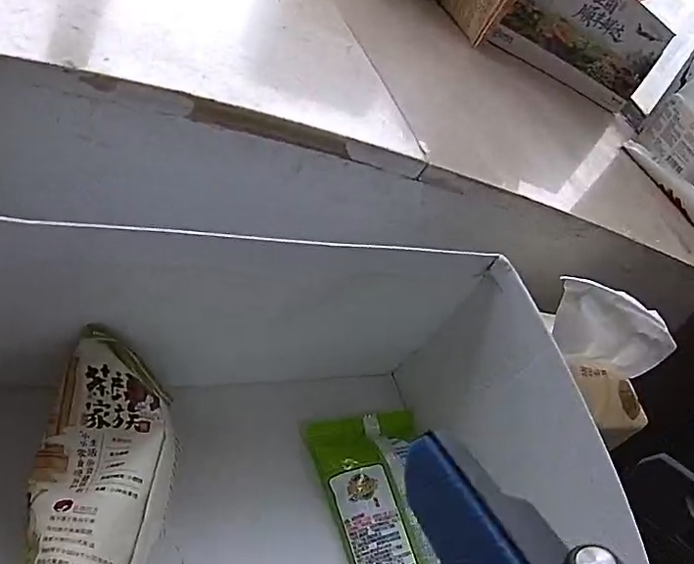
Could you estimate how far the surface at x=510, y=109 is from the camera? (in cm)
Looking through the camera, the surface at x=510, y=109 is about 51.1 cm away.
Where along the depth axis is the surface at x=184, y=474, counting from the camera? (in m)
The distance from the camera to the surface at x=184, y=474 is 0.280 m.
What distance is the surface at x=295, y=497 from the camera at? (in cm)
The camera is separated from the surface at x=295, y=497 by 30.6 cm.
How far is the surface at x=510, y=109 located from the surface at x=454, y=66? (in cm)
The 3D distance between the surface at x=510, y=109 and the surface at x=454, y=66 comes to 6.2 cm.
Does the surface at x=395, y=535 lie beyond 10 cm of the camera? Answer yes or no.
yes
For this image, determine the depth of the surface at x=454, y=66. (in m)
The estimated depth of the surface at x=454, y=66 from the camera is 0.515 m.
